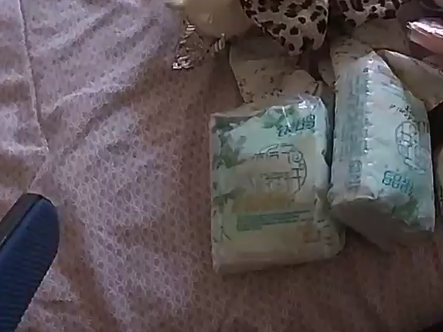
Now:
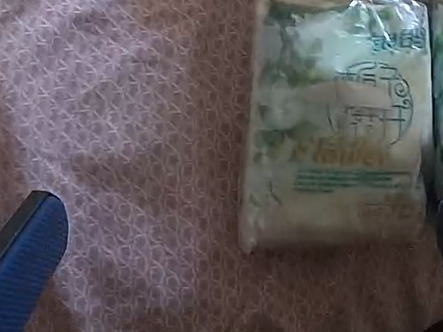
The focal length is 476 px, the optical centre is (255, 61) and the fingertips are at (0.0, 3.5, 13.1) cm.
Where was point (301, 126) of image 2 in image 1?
[235, 191]
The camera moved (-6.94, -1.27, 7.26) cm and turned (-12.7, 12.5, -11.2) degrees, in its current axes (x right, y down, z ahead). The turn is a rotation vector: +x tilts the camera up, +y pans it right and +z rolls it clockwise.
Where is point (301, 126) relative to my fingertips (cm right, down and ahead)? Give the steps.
In image 1: (235, 191)
Lens distortion: small
Corrected for the turn = (235, 191) rotated by (12.7, -12.5, 11.2) degrees = (116, 69)
Shift in x = 116 - 301 = -185 px
Pixels from centre = 116 - 255 = -139 px
Depth = (focal length * move right - pixels from centre * move ahead) / shift = (476 * (-6.94) - (-139) * 7.26) / (-185) = (-3303.44 - (-1009.14)) / (-185) = -2294.3 / (-185) = 12.4 cm
Right of the camera = (x - centre x) * depth / focal length = (301 - 255) * 12.4 / 476 = 1.2 cm
Down from the camera = (y - centre y) * depth / focal length = (126 - 61) * 12.4 / 476 = 1.7 cm
Offset = (right, down, depth) - fingertips = (1.2, 1.7, 12.4) - (0.0, 3.5, 13.1) = (1.2, -1.8, -0.7) cm
Between the fingers? no
